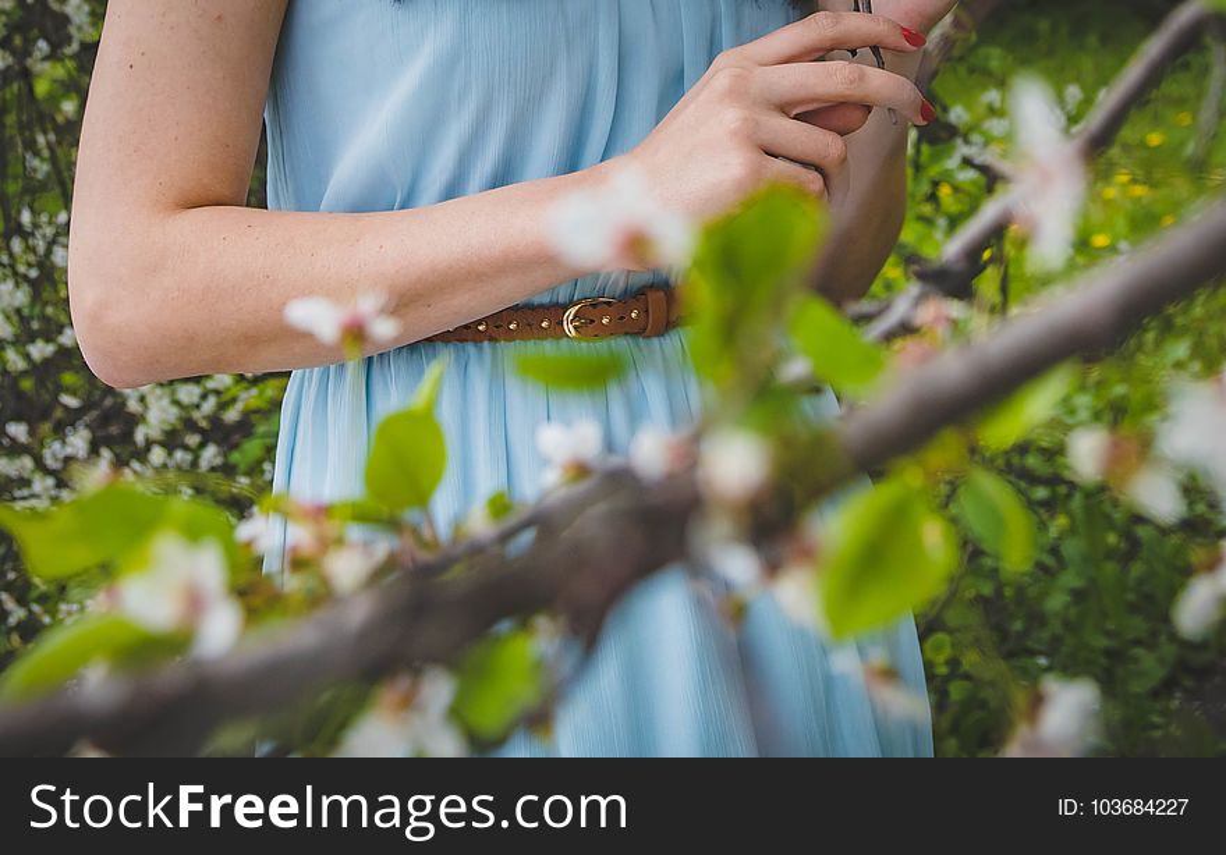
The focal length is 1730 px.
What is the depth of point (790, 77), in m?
0.604
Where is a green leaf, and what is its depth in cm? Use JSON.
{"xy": [750, 283], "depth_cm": 35.4}
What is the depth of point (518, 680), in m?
0.368
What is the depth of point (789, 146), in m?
0.607
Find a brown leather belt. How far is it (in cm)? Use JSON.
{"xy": [577, 319], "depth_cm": 71.4}
